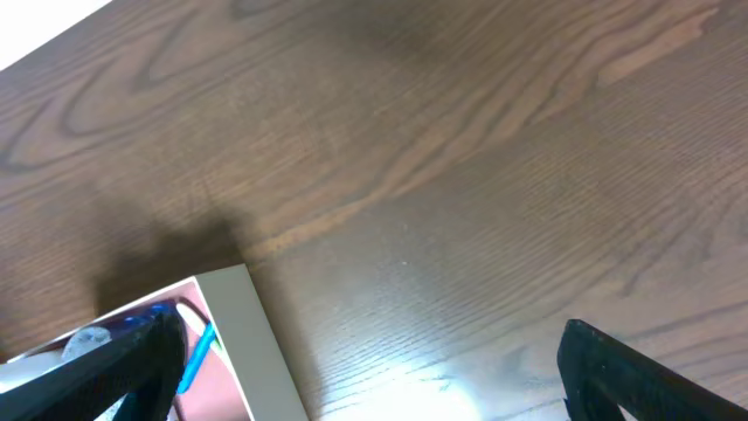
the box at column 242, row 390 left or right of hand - Left
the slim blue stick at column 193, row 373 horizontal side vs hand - Left
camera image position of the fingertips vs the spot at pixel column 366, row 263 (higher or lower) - Lower
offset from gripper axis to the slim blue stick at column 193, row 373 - 18 cm to the left, 24 cm down
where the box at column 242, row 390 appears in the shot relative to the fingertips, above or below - Below
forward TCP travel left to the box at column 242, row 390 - 14 cm
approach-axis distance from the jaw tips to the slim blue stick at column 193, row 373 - 21 cm
